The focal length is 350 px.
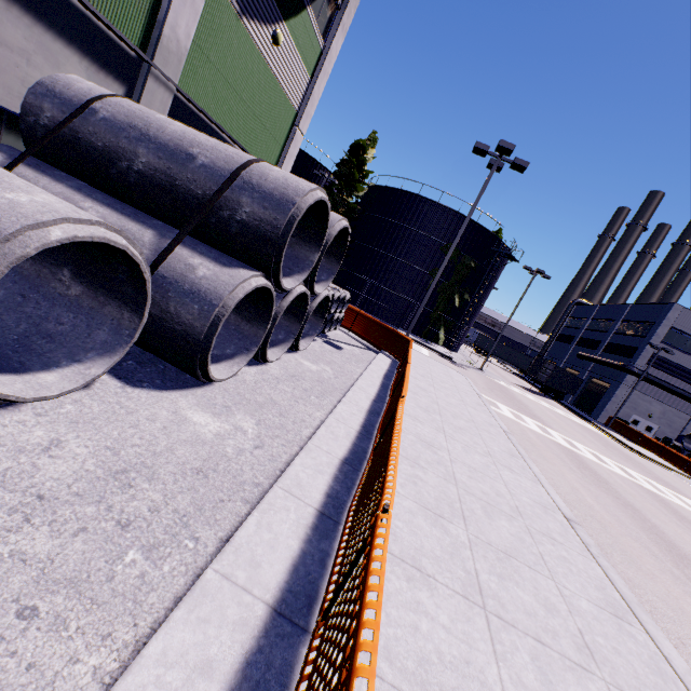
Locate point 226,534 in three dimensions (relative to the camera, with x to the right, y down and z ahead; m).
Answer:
(-1.08, 1.71, 3.13)

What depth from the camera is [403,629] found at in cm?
287

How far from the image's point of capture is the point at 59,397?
3.79 meters

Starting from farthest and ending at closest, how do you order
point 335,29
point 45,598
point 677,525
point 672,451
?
point 672,451 → point 335,29 → point 677,525 → point 45,598

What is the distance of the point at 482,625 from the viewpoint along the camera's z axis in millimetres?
3303

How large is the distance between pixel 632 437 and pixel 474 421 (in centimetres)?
3501

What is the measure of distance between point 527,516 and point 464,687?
417cm

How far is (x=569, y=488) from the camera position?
991 centimetres

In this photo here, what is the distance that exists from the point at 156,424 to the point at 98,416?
58cm

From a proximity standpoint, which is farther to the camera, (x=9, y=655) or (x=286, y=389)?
(x=286, y=389)

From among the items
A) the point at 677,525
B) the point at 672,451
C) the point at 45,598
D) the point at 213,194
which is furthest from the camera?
the point at 672,451

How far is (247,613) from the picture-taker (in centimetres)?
243

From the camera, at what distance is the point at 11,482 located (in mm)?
2689

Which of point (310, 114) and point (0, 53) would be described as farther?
point (310, 114)

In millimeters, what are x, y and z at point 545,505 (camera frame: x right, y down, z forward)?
(4062, 3252, 7008)

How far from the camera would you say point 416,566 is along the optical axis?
12.0 feet

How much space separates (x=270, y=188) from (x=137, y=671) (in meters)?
5.74

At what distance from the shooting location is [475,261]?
34156mm

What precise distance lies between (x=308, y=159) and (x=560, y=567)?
1606 inches

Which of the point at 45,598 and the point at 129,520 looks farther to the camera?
the point at 129,520

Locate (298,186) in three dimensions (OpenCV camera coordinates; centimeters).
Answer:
(-78, -266, 577)

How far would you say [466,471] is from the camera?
6809 mm

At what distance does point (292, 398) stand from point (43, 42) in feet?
28.0
